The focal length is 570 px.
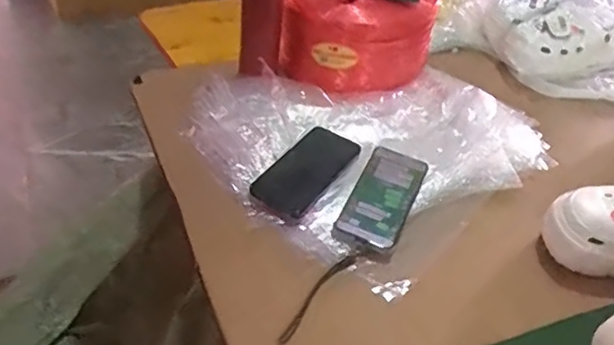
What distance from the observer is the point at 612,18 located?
105.9 centimetres

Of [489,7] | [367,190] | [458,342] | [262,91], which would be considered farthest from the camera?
[489,7]

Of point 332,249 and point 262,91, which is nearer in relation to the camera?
point 332,249

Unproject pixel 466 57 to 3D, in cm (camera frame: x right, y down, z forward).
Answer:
(30.2, -21.8, 108.0)

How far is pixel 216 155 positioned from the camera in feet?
2.367

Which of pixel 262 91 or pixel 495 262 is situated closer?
pixel 495 262

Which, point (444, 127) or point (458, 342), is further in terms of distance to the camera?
point (444, 127)

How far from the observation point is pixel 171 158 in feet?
2.206

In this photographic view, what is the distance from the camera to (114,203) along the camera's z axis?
0.756 meters

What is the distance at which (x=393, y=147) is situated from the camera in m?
0.783

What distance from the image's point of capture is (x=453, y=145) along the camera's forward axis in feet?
2.549

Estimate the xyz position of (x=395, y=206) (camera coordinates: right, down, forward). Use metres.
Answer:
(0.109, 0.042, 0.701)

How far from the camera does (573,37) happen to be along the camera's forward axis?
101.5 cm

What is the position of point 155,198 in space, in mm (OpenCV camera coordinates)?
(-195, 33, 732)

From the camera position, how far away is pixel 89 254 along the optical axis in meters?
0.796

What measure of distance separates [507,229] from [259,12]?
45.4cm

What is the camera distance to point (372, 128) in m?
0.809

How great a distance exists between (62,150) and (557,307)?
154.6 centimetres

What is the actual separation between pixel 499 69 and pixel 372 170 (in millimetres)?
453

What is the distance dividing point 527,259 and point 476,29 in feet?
1.907

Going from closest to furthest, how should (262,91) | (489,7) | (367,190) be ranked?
1. (367,190)
2. (262,91)
3. (489,7)

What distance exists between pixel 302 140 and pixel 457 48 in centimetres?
47.2

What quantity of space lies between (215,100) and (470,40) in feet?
1.866
